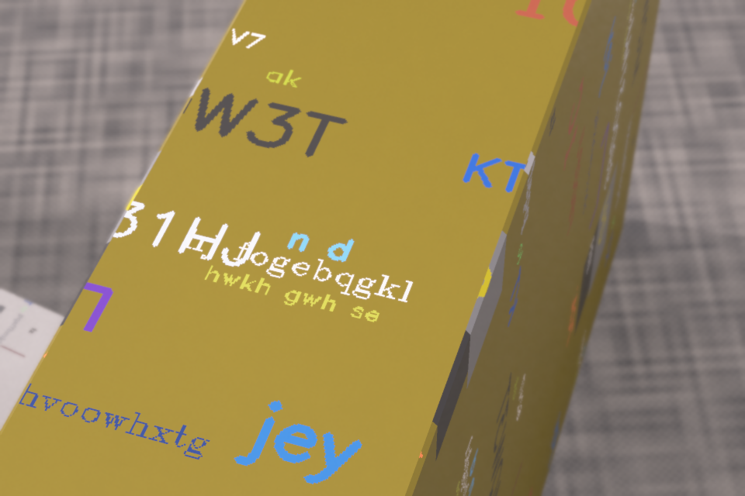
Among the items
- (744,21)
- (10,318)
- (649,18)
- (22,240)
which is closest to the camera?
(649,18)

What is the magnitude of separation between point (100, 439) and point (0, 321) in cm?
23.5

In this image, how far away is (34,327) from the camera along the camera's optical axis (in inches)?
18.36

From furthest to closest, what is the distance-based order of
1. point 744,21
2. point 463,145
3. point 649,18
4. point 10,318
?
point 744,21, point 10,318, point 649,18, point 463,145

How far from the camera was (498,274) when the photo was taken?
270 millimetres

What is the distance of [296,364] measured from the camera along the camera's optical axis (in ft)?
0.822

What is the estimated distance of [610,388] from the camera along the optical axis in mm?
487

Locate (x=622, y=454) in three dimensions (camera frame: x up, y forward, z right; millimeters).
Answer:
(-57, 472, 69)

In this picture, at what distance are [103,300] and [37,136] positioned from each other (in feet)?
1.007

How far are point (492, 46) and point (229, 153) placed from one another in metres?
0.051

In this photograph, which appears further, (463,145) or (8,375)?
(8,375)

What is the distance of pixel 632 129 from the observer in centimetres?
47.1

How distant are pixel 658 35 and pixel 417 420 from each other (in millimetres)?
367

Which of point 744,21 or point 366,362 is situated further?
point 744,21

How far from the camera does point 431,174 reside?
0.276 metres

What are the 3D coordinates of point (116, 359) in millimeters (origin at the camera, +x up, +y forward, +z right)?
(-16, 251, -38)

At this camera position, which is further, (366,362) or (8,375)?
(8,375)

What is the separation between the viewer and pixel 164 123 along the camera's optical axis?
0.558 m

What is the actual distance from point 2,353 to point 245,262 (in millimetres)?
214

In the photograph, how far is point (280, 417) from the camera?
9.61 inches

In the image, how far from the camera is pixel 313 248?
0.265 m

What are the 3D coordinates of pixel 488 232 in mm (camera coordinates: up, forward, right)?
(2, 267, 18)

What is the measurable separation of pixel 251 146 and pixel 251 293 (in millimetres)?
31
